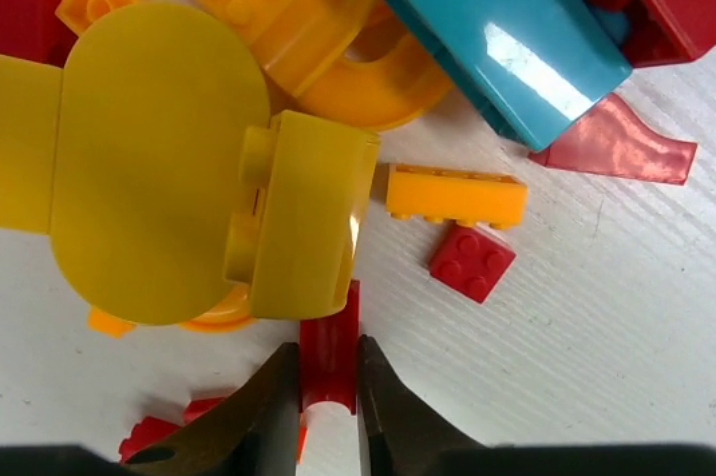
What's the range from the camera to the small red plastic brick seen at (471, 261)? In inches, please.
5.3in

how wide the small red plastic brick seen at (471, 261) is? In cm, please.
1.7cm

